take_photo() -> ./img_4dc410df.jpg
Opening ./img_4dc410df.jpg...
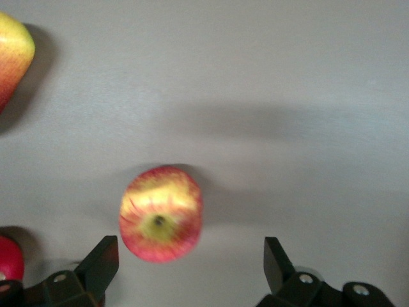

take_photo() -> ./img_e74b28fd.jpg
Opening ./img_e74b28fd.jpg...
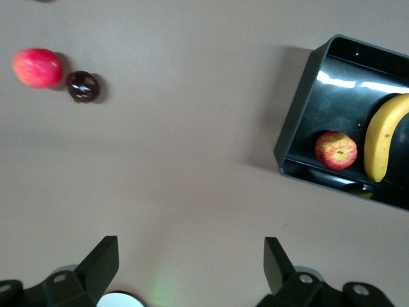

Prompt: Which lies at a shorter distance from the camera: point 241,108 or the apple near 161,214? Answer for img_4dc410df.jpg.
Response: apple near 161,214

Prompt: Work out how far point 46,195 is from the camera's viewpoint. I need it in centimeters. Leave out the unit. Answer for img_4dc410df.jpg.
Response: 23.7

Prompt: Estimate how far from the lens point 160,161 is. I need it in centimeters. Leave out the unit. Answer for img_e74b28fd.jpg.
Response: 55.5

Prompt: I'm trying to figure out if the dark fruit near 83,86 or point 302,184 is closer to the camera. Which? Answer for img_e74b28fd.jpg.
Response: dark fruit near 83,86

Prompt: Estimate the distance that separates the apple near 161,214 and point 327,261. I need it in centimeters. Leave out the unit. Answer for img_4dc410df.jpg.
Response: 19.5

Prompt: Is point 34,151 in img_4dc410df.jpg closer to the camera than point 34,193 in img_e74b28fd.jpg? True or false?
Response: True.

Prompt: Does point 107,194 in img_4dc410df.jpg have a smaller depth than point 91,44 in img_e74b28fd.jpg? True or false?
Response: True.

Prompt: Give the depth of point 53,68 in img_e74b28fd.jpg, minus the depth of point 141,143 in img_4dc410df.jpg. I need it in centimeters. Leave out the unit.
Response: 22.9

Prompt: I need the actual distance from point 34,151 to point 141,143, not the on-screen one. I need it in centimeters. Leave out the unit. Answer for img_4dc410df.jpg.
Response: 10.0

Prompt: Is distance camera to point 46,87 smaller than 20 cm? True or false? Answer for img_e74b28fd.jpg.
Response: False.

